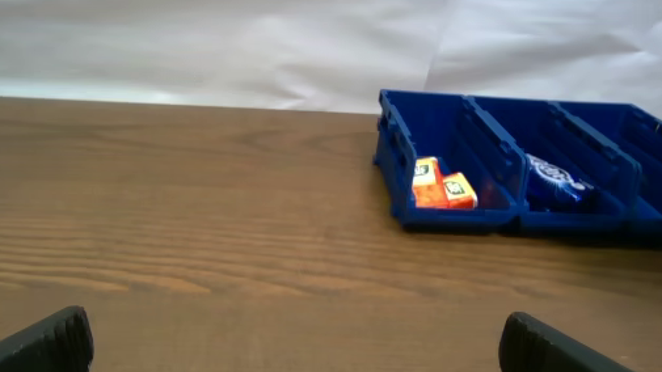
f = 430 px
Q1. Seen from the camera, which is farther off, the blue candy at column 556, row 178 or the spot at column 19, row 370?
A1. blue candy at column 556, row 178

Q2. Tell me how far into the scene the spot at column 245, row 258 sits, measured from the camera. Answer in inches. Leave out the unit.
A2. 13.8

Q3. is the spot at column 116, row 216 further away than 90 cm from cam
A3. no

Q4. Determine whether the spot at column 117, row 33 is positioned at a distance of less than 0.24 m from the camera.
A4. no

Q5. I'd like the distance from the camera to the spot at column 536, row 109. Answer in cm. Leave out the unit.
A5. 50.3

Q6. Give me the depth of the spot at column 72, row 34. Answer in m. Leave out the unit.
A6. 0.522

